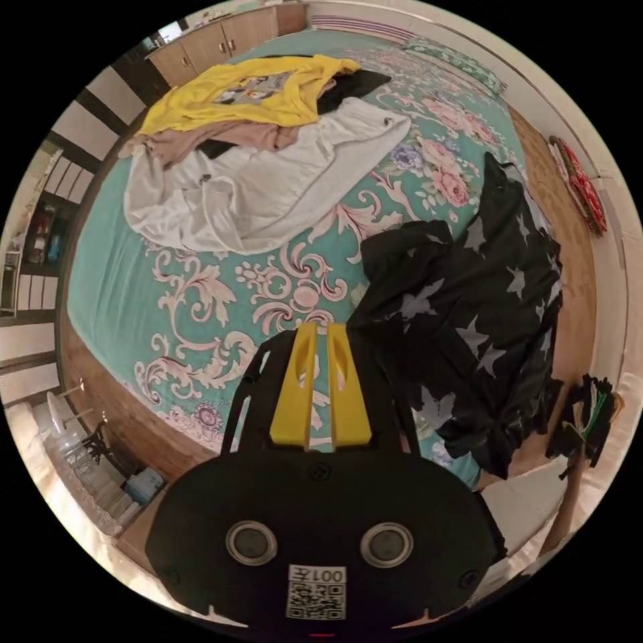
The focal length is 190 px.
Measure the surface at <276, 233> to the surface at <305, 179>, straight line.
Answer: ~9.7 centimeters
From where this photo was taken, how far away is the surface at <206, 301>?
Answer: ~24.4 centimeters
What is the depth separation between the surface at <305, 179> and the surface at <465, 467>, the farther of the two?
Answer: ~3.6 centimeters
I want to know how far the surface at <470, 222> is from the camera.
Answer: ~24.8 centimeters
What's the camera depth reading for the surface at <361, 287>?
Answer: ~25.0 centimeters
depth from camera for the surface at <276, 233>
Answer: ~23.4 centimeters
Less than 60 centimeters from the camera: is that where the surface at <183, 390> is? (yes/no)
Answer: Yes
